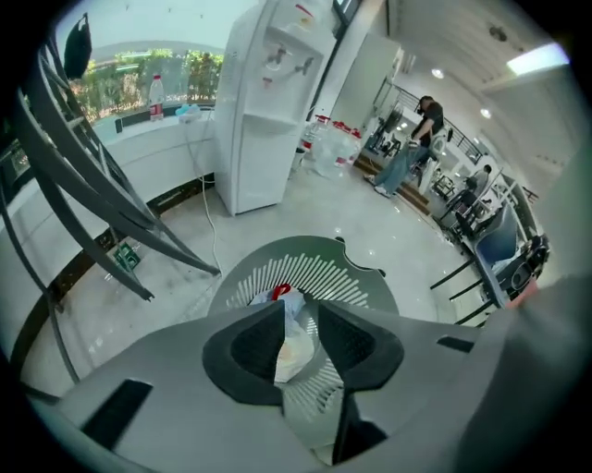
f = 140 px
**closer to camera: the basket at (305, 250) or the spot at pixel (395, 229)?**
the basket at (305, 250)

**What is the distance between the camera and the spot at pixel (172, 253)?**
22.5 cm

**Please report the distance between the lens and the spot at pixel (295, 167).**
99.2 cm

**I want to know how far the spot at pixel (301, 191) is from the camera.**
98.7 cm

**Looking at this photo, is the spot at pixel (352, 292) or the spot at pixel (283, 161) farther from where the picture was taken?**
the spot at pixel (283, 161)

**What is the depth value of the spot at pixel (427, 194)?**
227.2 cm

